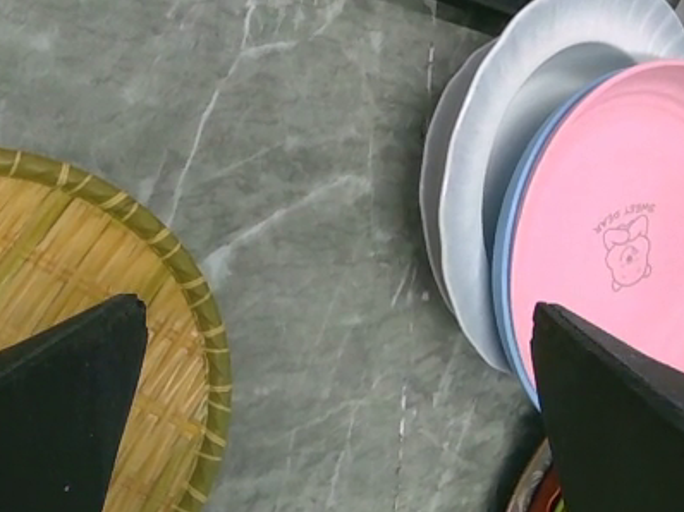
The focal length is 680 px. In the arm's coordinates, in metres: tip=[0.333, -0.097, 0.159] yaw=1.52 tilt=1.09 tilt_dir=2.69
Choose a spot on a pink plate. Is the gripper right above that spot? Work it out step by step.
Pink plate: pixel (650, 231)
Going straight down, the gripper lands at: (124, 297)
Error right in the image ~ 0.258 m
Error up in the image ~ 0.038 m
Image right, in the arm's axes = (cos(yaw), sin(yaw)) = (cos(1.52), sin(1.52)) = (0.051, 0.999)
Image up, in the arm's axes = (-sin(yaw), cos(yaw)) = (-0.999, 0.051)
Move = error right * image right + error up * image up = 0.258 * (0.051, 0.999) + 0.038 * (-0.999, 0.051) = (-0.025, 0.260) m
New position = tip + move = (0.333, -0.097) + (-0.025, 0.260) = (0.308, 0.163) m
Length of the move = sqrt((-0.025)**2 + 0.260**2) = 0.261 m
Lined up (within 0.02 m)? 0.261 >= 0.02, so no
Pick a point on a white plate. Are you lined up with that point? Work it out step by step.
White plate: pixel (593, 24)
Going straight down, the gripper lands at: (124, 297)
Error right in the image ~ 0.190 m
Error up in the image ~ 0.133 m
Image right, in the arm's axes = (cos(yaw), sin(yaw)) = (cos(1.52), sin(1.52)) = (0.051, 0.999)
Image up, in the arm's axes = (-sin(yaw), cos(yaw)) = (-0.999, 0.051)
Move = error right * image right + error up * image up = 0.190 * (0.051, 0.999) + 0.133 * (-0.999, 0.051) = (-0.123, 0.197) m
New position = tip + move = (0.333, -0.097) + (-0.123, 0.197) = (0.210, 0.100) m
Length of the move = sqrt((-0.123)**2 + 0.197**2) = 0.232 m
Lined up (within 0.02 m)? 0.232 >= 0.02, so no
